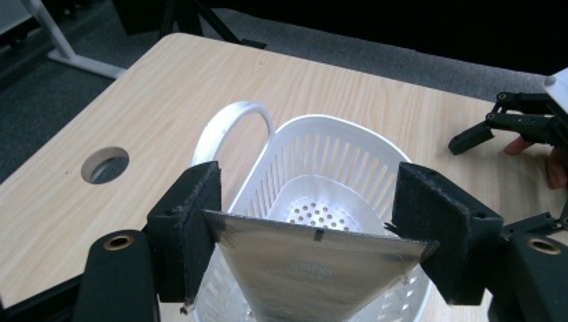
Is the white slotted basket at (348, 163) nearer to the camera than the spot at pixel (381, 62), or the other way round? the white slotted basket at (348, 163)
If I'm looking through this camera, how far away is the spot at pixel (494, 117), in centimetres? approximately 28.9 cm
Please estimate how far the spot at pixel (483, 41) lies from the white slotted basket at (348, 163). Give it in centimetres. approximately 119.2 cm
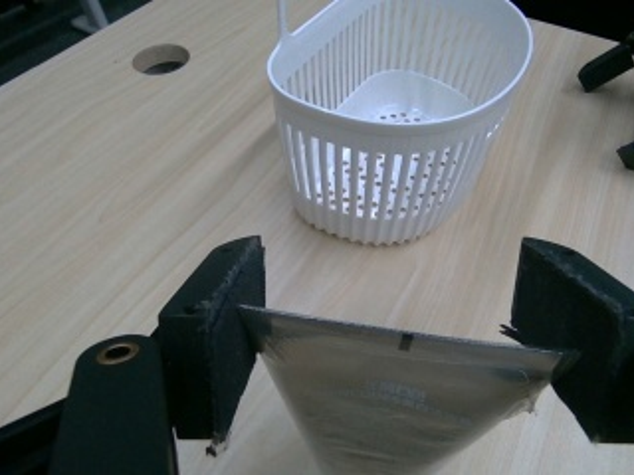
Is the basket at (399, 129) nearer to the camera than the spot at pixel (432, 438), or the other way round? the spot at pixel (432, 438)
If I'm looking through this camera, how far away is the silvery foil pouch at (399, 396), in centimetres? approximately 7.8 cm
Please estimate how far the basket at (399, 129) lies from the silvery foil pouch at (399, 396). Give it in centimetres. approximately 13.0 cm
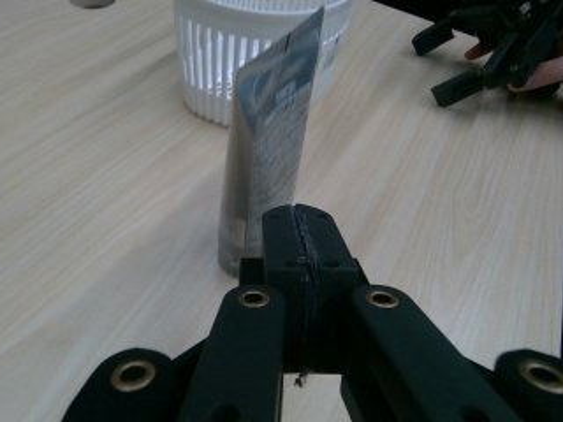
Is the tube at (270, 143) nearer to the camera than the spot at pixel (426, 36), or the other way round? the tube at (270, 143)
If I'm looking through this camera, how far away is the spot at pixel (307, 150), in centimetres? approximately 31.5 cm
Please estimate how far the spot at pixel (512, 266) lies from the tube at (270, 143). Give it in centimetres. approximately 20.9 cm
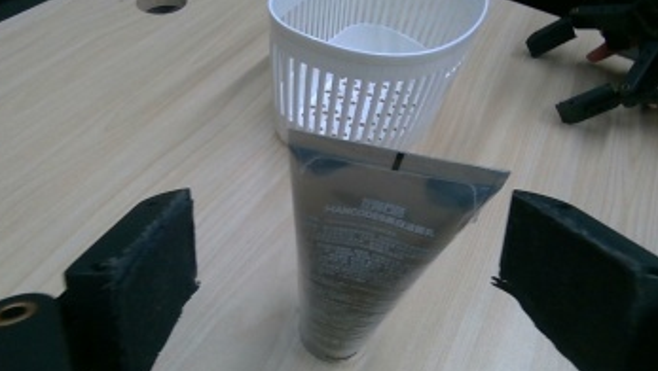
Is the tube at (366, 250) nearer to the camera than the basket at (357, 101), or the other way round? the tube
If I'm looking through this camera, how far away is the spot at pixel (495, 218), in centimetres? approximately 28.8 cm
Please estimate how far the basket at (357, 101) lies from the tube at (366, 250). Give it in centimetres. approximately 13.4 cm
